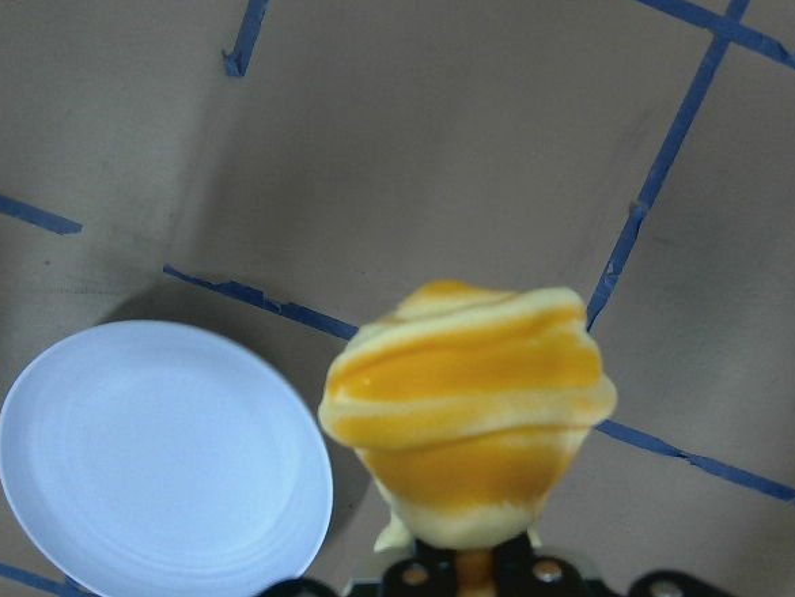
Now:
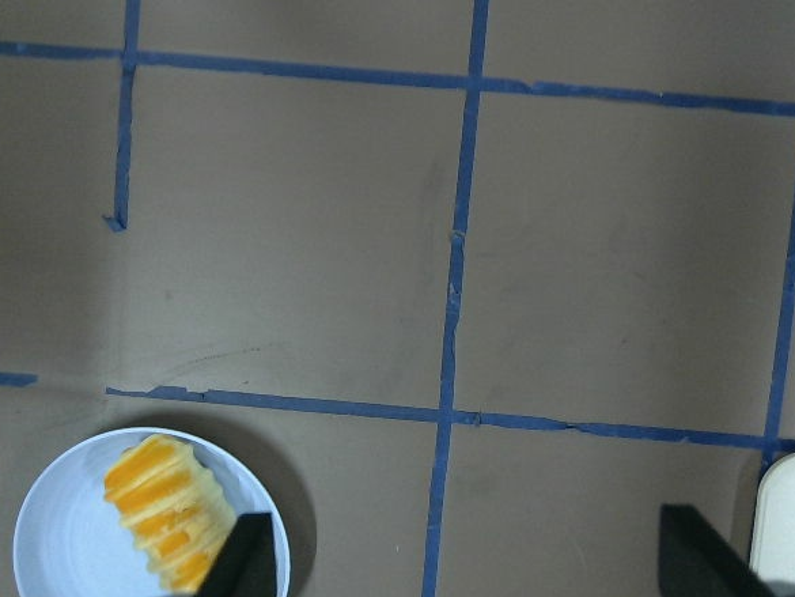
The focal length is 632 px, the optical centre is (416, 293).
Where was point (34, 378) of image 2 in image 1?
[77, 228]
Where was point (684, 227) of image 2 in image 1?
out of view
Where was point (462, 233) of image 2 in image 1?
[646, 207]
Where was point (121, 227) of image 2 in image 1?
[238, 73]
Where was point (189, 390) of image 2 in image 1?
[266, 297]
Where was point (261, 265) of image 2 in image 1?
[397, 174]
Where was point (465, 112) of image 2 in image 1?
[703, 61]
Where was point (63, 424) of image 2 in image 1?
[99, 292]
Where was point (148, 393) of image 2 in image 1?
[215, 286]
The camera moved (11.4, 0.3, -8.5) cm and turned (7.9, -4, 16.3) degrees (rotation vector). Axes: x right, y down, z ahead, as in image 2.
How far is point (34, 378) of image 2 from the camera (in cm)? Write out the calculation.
Match in image 1: (77, 228)
Lens distortion: small
With the camera's turn undone = (77, 228) rotated by (-7.9, 4, -16.3) degrees = (137, 404)
Shift in x = 137 - 34 = 103 px
Pixels from centre = 137 - 416 = -279 px
Depth = (focal length × move right - pixels from centre × move ahead) / shift = (632 × 11.4 - (-279) × (-8.5)) / 103 = (7204.8 - 2371.5) / 103 = 4833.3 / 103 = 46.9 cm
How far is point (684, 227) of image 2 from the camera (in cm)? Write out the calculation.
Match in image 1: out of view, so can't triangulate
Estimated depth ≈ 44.7 cm
